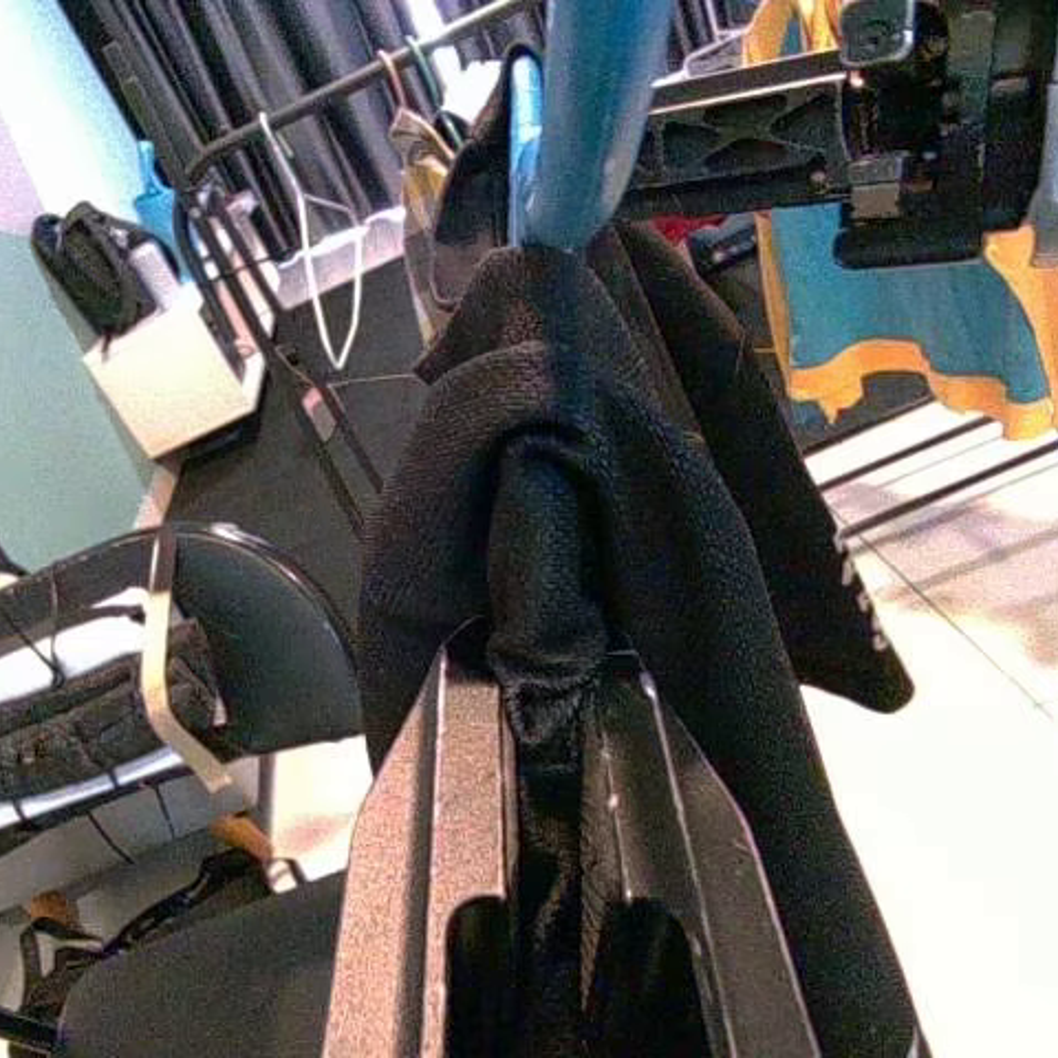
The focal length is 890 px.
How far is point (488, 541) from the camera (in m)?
0.095
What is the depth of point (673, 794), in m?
0.073
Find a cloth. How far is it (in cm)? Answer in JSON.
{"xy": [558, 508], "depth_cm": 8.9}
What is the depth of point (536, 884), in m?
0.079
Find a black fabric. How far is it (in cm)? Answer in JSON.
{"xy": [265, 990], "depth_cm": 70.5}
